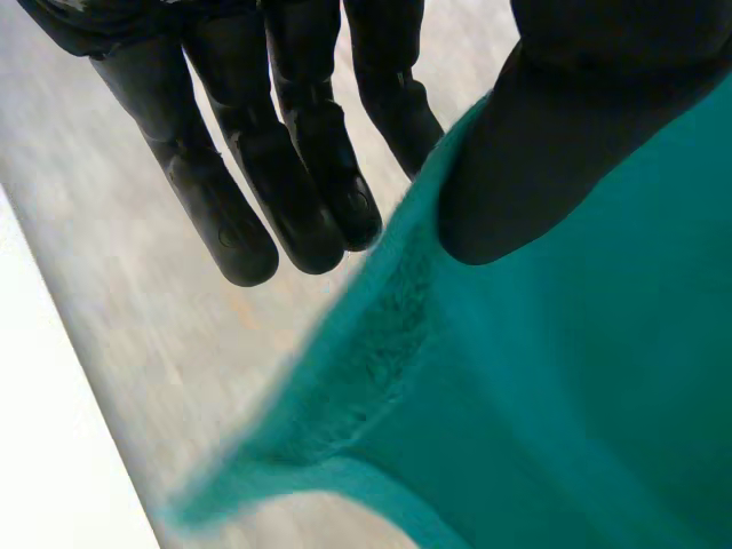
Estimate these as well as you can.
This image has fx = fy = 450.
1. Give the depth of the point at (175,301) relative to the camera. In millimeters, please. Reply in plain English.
The distance from the camera to the point at (175,301) is 618 mm.
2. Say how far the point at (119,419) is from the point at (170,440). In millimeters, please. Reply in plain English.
distance from the point at (119,419) to the point at (170,440) is roughly 82 mm
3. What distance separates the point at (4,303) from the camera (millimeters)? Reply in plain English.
The point at (4,303) appears at a camera distance of 597 mm.
